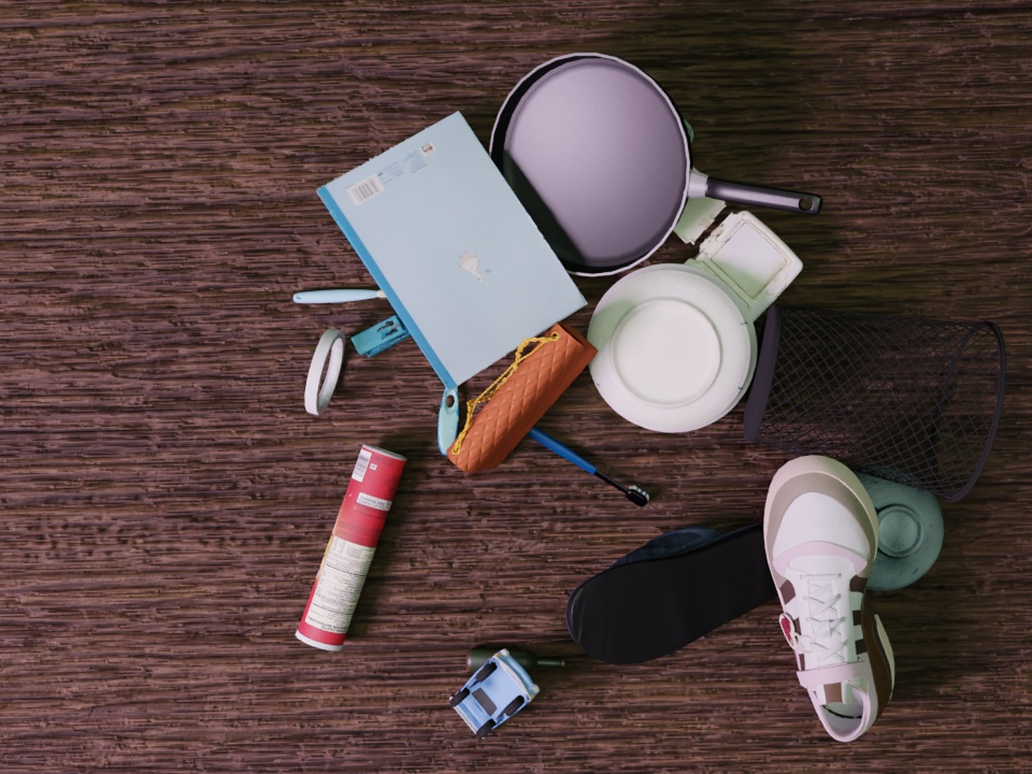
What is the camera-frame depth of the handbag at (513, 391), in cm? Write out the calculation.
Edges: (575, 330), (454, 466)
Real size across the view ≈ 18.7 cm
Size in pixels = √((575 - 454)² + (466 - 330)²) = 182 px
Focal length ≈ 990 px
Distance = focal length · real size / size in pixels = 990 · 18.7 / 182 = 101.7 cm
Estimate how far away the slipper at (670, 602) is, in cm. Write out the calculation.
Edges: (571, 637), (763, 534)
Real size across the view ≈ 22.9 cm
Size in pixels = √((763 - 571)² + (637 - 534)²) = 218 px
Distance = focal length · real size / size in pixels = 990 · 22.9 / 218 = 104.0 cm
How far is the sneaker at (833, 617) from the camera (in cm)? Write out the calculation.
Edges: (811, 456), (846, 742)
Real size across the view ≈ 28.4 cm
Size in pixels = √((846 - 811)² + (742 - 456)²) = 288 px
Distance = focal length · real size / size in pixels = 990 · 28.4 / 288 = 97.6 cm
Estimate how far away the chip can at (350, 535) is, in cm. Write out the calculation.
Edges: (385, 450), (316, 647)
Real size across the view ≈ 22.4 cm
Size in pixels = √((385 - 316)² + (647 - 450)²) = 209 px
Distance = focal length · real size / size in pixels = 990 · 22.4 / 209 = 106.1 cm
